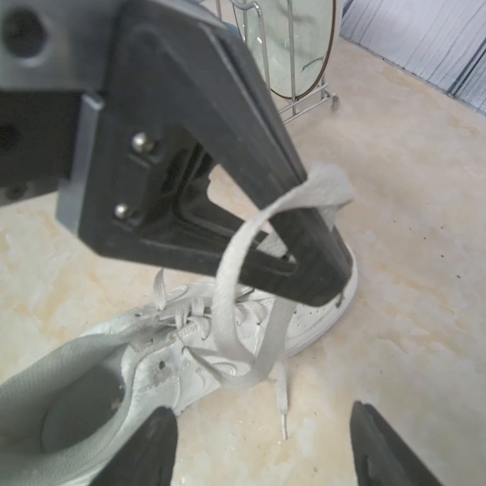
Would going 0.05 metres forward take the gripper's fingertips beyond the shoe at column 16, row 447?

yes

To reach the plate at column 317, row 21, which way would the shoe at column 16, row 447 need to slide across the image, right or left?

right

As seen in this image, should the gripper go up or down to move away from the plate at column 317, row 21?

down

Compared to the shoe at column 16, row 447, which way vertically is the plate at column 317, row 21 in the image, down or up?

up

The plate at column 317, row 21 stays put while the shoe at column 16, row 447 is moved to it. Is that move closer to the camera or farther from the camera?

farther

